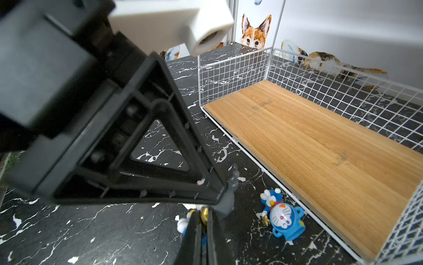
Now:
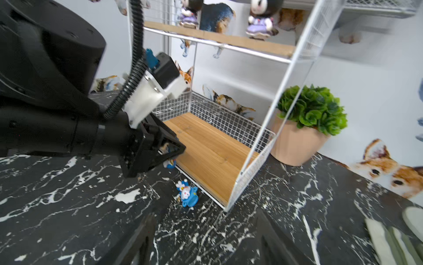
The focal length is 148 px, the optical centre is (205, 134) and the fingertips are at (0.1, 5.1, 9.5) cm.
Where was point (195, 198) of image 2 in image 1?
[301, 231]
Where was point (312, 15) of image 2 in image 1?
out of view
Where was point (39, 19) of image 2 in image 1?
out of view
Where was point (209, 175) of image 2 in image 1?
[320, 187]
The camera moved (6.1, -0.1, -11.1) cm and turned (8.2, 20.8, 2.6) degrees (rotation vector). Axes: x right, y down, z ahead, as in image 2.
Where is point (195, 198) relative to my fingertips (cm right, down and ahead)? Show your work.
Match in image 1: (301, 231)
Lens distortion: small
With the camera's turn undone = (301, 231) rotated by (-8.2, -20.8, -2.6) degrees = (247, 242)
Disparity in x = 247 − 195 = 52 px
Pixels from centre = 247 − 205 = 42 px
Depth = (focal length × move right − pixels from centre × move ahead) / disparity = (148 × 6.1 − 42 × (-11.1)) / 52 = (902.8 − (-466.2)) / 52 = 1369 / 52 = 26.3 cm
Right of the camera ≈ -1.8 cm
Down from the camera ≈ 10.7 cm
Offset = (right, down, depth) − fingertips = (-1.8, 10.7, 26.3) − (0.1, 5.1, 9.5) = (-1.9, 5.6, 16.8) cm
Between the fingers? no
